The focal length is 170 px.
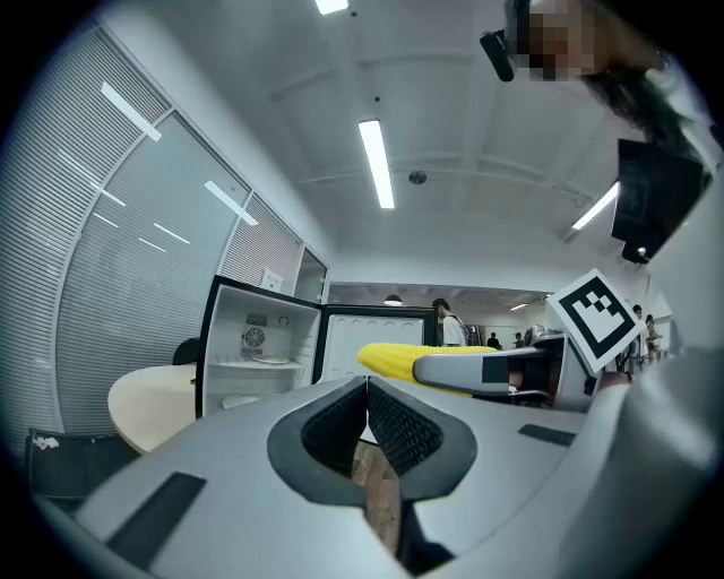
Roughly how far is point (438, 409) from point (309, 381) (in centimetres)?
64.1

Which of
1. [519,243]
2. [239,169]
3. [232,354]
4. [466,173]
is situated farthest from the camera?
[519,243]

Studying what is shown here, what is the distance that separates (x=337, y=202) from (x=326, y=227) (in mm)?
468

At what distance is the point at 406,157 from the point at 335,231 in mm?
1820

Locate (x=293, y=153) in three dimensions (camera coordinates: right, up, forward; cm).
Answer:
(-91.8, 180.2, 180.2)

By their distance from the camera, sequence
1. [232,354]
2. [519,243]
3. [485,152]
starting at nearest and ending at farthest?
[232,354] < [485,152] < [519,243]

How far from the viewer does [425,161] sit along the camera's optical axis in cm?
171.9

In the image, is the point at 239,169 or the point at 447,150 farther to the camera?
the point at 447,150

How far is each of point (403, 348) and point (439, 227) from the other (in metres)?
3.040

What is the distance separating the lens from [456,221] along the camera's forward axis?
8.603 ft

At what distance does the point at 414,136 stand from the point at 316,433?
7.468ft

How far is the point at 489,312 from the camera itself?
3.601 m

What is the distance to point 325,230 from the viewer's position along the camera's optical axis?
281.2 centimetres

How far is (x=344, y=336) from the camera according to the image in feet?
1.873

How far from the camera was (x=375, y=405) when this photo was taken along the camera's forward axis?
94mm

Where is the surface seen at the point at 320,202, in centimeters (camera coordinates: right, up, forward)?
(-69.0, 140.9, 254.9)

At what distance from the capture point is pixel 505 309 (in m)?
3.498

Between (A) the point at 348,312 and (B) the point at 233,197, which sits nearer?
(A) the point at 348,312

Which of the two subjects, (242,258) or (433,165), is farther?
(433,165)

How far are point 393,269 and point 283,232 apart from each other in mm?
1780

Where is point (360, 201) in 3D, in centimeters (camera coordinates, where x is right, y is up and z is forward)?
(-4.9, 142.5, 258.1)

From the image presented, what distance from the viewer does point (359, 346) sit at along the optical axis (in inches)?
21.28

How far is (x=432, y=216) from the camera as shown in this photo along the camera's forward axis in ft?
9.032
